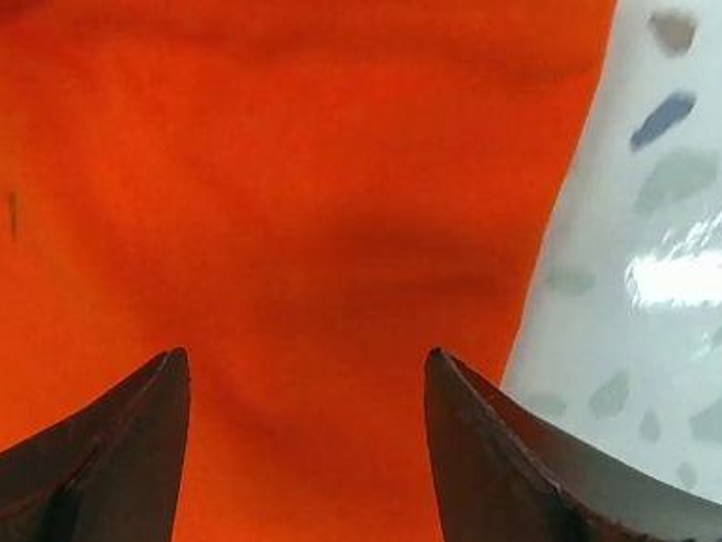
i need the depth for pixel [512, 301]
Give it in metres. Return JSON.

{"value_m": 0.192}

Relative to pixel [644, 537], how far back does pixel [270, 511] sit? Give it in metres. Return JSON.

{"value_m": 0.165}

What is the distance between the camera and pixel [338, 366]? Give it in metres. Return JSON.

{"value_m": 0.205}

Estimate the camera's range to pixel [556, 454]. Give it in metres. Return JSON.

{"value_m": 0.093}

